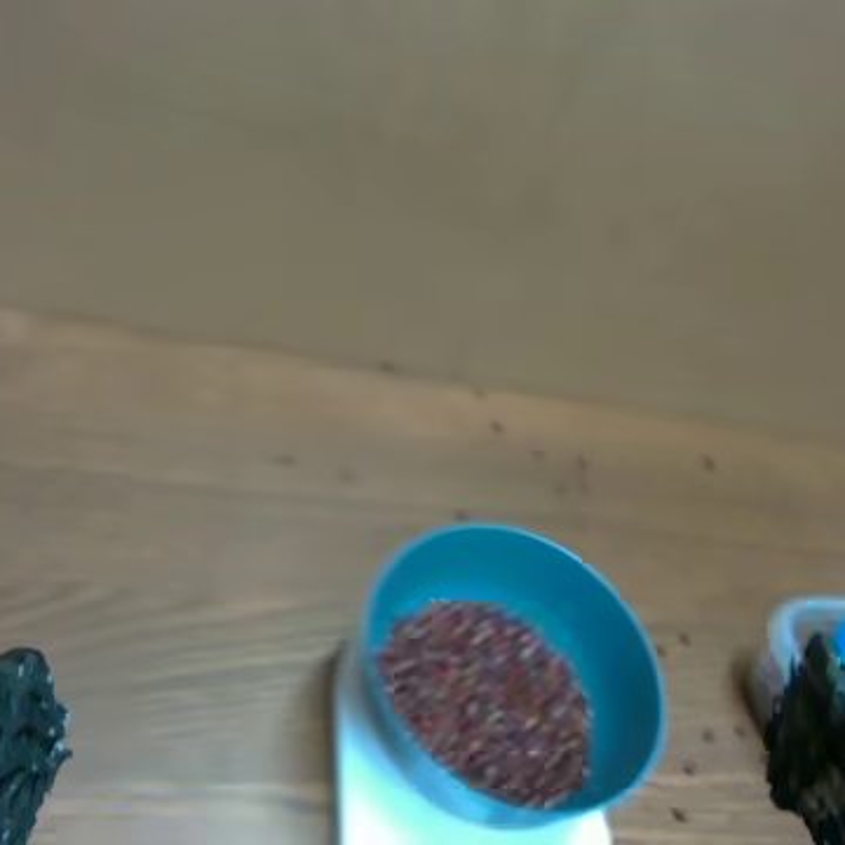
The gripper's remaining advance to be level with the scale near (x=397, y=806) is 0.201 m.
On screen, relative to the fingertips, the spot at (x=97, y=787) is lower.
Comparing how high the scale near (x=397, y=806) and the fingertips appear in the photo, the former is lower.
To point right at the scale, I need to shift 0.020 m left and 0.286 m down.
